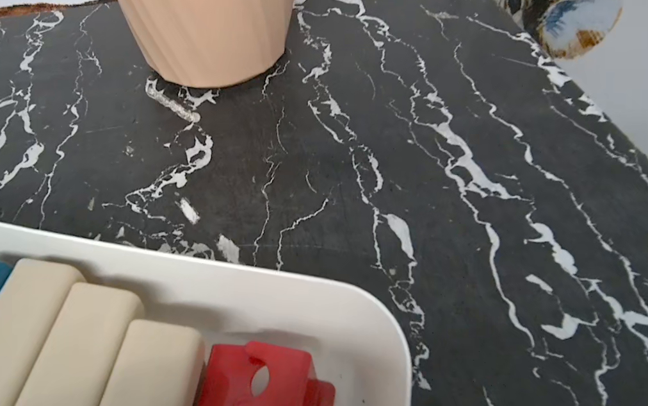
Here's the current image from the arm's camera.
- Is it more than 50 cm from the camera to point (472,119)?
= No
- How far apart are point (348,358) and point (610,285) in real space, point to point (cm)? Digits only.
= 12.4
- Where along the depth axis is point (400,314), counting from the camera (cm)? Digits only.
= 19.2
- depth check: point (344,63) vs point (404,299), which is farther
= point (344,63)
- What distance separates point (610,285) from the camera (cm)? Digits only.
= 20.5
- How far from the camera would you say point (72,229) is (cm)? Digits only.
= 21.6
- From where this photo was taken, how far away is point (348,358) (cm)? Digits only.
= 17.3
